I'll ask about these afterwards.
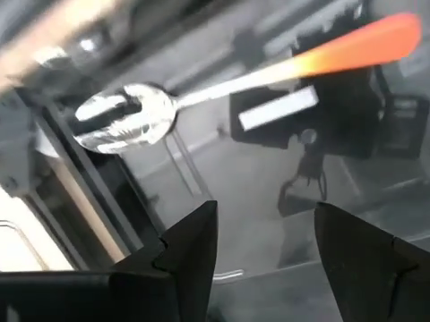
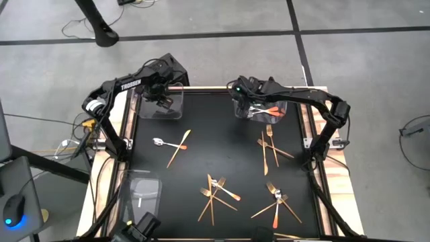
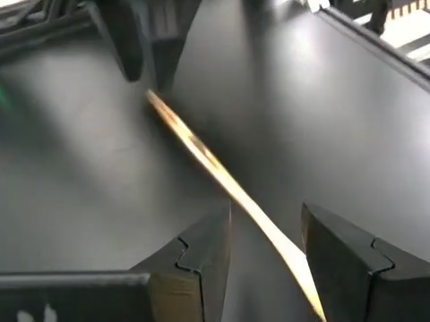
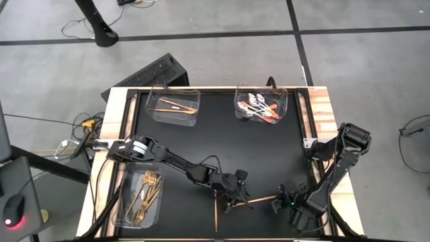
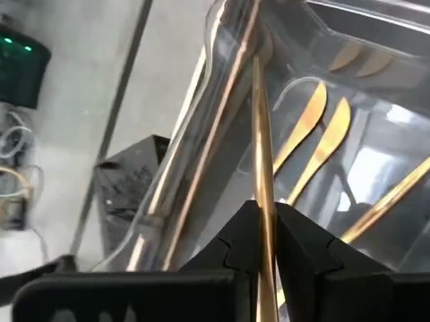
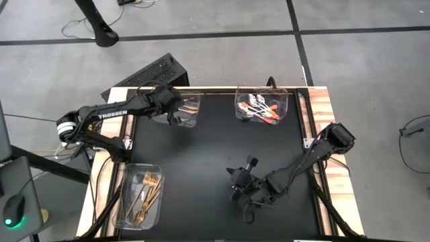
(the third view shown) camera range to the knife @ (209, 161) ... 0.177 metres
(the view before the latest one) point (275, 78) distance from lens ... 0.259 metres
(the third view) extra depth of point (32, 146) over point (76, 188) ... 0.029 metres
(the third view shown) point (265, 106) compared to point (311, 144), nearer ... Point (311, 144)
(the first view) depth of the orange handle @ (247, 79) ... 0.147 metres
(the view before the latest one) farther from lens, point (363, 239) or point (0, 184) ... Point (0, 184)
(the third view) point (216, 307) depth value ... 0.076 metres
